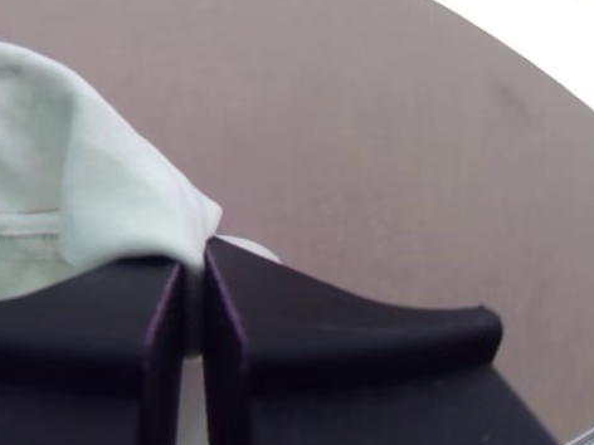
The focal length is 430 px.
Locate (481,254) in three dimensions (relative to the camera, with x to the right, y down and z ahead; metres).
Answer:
(0.097, 0.020, 0.212)

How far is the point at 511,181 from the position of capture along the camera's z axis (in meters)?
0.225

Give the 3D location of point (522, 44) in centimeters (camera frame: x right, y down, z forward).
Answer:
(16.4, -11.0, 25.4)

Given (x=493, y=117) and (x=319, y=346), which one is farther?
(x=493, y=117)

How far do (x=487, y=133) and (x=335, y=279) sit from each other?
122mm

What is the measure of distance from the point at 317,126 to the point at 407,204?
58 mm

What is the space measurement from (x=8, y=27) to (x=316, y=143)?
181 millimetres

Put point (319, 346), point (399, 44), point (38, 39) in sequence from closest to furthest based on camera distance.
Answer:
point (319, 346)
point (38, 39)
point (399, 44)

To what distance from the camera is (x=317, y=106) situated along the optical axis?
0.208 meters

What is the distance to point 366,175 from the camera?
0.206 m

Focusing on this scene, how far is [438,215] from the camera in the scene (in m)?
0.211

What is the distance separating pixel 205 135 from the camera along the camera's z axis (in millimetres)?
193

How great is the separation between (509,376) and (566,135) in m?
0.153

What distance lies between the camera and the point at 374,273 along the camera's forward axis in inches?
7.79

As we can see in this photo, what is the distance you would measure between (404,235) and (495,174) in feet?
0.227

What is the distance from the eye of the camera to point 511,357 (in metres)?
0.205

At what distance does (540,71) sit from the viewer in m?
0.250

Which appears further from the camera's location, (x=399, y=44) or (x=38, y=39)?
(x=399, y=44)

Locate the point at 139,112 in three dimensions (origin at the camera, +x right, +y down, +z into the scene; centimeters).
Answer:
(-7.3, -5.1, 18.8)

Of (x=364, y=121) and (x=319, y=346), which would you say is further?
(x=364, y=121)

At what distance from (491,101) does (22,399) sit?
26.0 cm

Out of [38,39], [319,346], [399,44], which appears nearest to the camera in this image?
[319,346]

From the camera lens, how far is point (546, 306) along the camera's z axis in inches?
8.49
